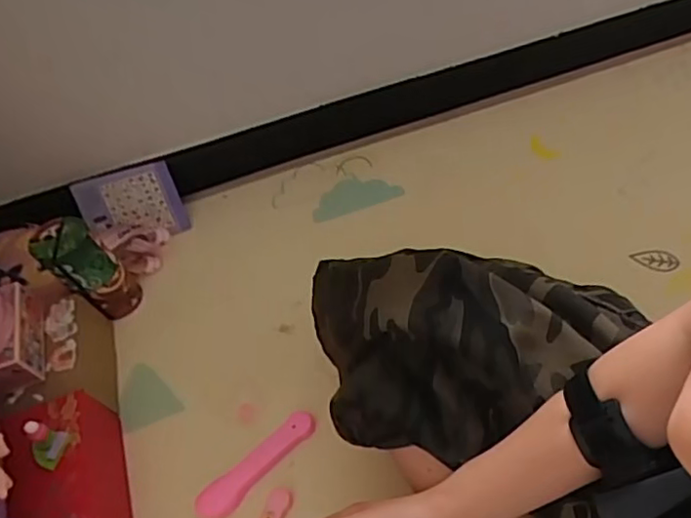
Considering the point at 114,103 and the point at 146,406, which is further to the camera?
the point at 114,103

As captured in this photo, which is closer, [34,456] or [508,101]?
[34,456]

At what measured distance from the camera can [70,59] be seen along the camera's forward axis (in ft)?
2.684

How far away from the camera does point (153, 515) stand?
0.623 meters

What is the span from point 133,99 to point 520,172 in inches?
21.02

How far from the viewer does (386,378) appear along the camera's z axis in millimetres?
472

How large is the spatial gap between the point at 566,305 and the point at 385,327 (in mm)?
141

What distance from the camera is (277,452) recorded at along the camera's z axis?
0.596m

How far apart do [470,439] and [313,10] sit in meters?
0.529

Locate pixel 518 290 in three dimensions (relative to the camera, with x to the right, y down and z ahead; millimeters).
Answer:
(133, 24, 461)

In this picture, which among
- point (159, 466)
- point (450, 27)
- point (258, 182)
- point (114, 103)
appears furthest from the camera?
point (114, 103)

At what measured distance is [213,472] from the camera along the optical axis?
62.7 cm

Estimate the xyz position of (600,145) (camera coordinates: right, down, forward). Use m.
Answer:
(0.319, -0.143, 0.745)

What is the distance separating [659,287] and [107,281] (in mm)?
597

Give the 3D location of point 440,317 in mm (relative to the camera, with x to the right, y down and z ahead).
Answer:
(72, 44, 462)

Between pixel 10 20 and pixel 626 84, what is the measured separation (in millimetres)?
709

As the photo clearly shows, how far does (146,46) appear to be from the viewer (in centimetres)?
82.1

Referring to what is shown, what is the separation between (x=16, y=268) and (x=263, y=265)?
26.3 cm

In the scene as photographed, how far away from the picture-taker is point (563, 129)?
77.6 centimetres

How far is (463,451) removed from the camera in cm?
44.9

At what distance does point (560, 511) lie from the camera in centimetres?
41.3

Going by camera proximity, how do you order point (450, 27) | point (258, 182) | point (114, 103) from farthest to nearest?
point (114, 103) > point (258, 182) > point (450, 27)

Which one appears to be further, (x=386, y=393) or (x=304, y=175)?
(x=304, y=175)
